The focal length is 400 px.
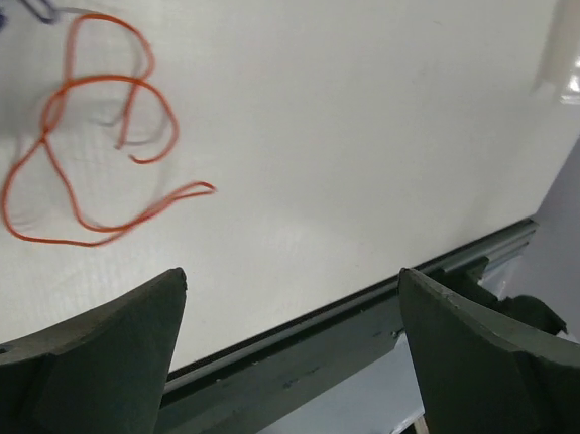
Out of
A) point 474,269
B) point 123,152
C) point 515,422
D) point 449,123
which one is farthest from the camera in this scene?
point 474,269

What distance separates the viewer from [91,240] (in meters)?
0.208

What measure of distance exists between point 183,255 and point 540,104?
0.467 meters

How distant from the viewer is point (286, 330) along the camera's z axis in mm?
380

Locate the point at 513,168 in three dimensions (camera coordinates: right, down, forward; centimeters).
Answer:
(30.6, -6.6, 53.5)

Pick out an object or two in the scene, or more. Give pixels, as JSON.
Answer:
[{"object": "red cable", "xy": [44, 137]}]

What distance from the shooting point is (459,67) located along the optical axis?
336mm

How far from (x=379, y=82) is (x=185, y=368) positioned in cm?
26.4

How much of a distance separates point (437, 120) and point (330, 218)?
13.5cm

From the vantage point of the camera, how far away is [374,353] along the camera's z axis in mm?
550

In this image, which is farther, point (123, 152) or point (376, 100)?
point (376, 100)

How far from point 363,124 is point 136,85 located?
6.66 inches

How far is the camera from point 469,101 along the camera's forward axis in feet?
1.228

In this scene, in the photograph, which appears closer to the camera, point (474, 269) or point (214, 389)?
point (214, 389)

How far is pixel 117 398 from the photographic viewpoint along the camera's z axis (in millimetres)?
92

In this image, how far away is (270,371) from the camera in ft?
1.284

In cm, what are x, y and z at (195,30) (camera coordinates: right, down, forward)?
(-4.5, -8.8, 18.9)

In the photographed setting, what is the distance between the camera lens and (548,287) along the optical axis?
0.782m
